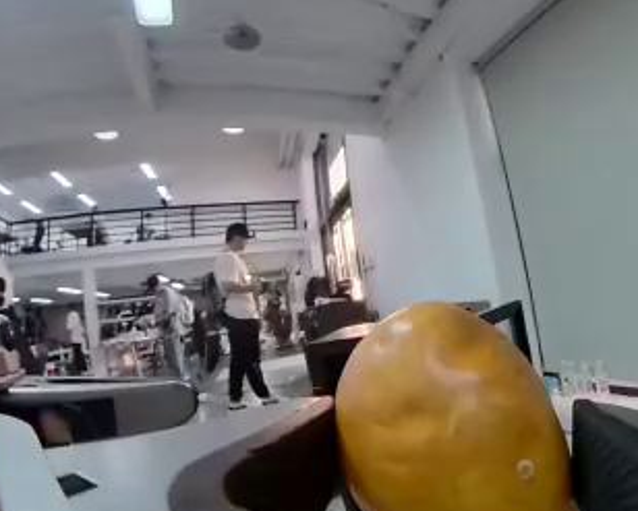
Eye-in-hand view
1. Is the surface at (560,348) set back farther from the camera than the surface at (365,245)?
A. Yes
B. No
B
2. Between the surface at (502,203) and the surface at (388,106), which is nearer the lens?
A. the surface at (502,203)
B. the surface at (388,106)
A
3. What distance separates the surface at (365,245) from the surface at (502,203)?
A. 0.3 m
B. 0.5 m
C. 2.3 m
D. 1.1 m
C
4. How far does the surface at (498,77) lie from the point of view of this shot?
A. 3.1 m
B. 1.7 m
B
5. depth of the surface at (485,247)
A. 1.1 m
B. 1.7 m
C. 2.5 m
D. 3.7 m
B
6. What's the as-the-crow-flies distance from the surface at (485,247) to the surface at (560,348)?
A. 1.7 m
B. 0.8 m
B
